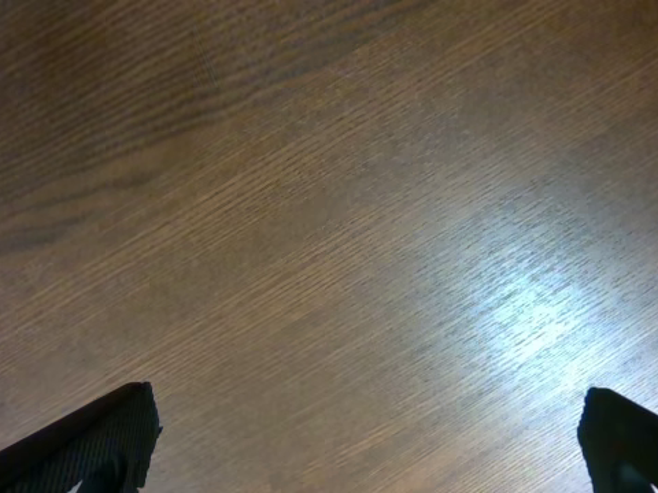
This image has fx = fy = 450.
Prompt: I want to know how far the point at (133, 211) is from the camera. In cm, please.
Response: 21.8 centimetres

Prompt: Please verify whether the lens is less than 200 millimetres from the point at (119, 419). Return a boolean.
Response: true

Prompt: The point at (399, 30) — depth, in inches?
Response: 8.0 inches

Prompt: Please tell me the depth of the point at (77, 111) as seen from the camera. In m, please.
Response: 0.205 metres

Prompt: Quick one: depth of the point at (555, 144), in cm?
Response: 22.1 centimetres

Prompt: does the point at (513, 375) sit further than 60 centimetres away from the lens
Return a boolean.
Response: false

